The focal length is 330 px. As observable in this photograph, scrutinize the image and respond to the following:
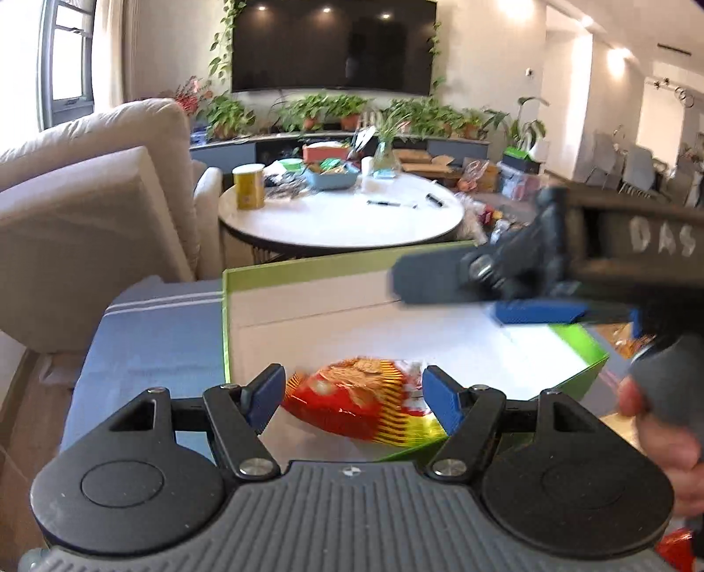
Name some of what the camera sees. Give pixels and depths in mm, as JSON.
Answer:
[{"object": "blue striped cloth", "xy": [154, 335], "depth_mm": 301}, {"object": "yellow can", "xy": [249, 185], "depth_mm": 834}, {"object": "round white table", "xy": [343, 220], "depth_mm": 817}, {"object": "green box", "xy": [352, 260], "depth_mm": 317}, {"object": "beige sofa", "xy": [87, 207], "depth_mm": 309}]

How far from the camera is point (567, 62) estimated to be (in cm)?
259.0

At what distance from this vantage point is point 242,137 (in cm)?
200.5

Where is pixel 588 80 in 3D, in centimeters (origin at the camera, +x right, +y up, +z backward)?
(285.7, 260.4, -256.8)

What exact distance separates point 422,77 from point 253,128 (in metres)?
1.435

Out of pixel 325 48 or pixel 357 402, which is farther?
pixel 325 48

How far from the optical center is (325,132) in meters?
2.144

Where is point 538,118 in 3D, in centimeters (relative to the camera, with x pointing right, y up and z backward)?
(188.2, 180.0, -261.6)

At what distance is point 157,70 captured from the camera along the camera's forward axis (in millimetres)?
1615

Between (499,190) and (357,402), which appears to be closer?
(357,402)

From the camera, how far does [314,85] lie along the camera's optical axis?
82.04 inches

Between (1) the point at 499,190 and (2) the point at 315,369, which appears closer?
(2) the point at 315,369

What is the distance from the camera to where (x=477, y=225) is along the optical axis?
0.936 m

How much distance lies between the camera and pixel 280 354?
0.967ft

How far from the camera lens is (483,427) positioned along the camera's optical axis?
0.078 meters

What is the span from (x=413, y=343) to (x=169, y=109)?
0.485 m

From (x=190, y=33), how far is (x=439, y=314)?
8.264ft

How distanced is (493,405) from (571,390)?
0.172 metres
